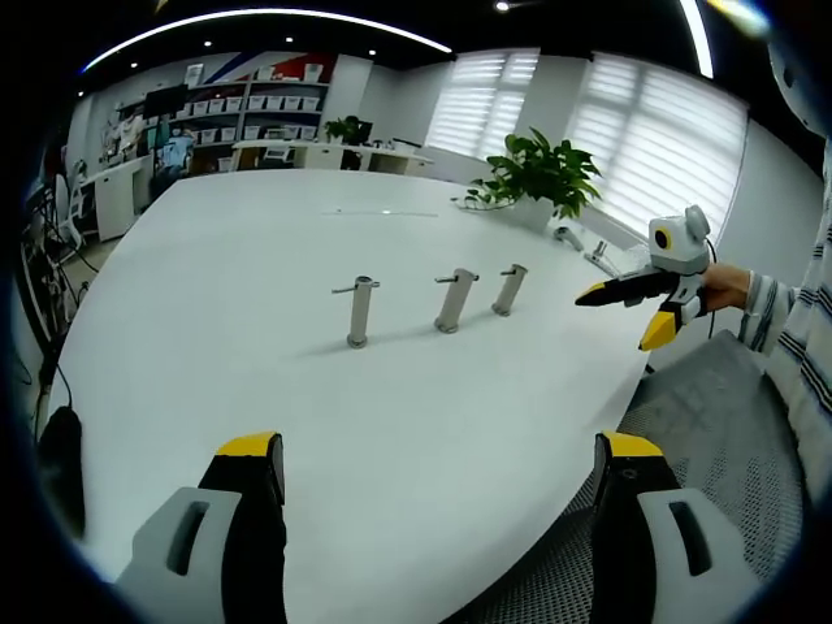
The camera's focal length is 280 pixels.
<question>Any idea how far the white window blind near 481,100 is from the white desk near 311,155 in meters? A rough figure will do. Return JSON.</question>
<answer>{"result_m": 2.34}</answer>
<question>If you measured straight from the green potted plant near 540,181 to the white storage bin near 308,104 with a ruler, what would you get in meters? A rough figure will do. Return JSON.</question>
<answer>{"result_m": 4.92}</answer>
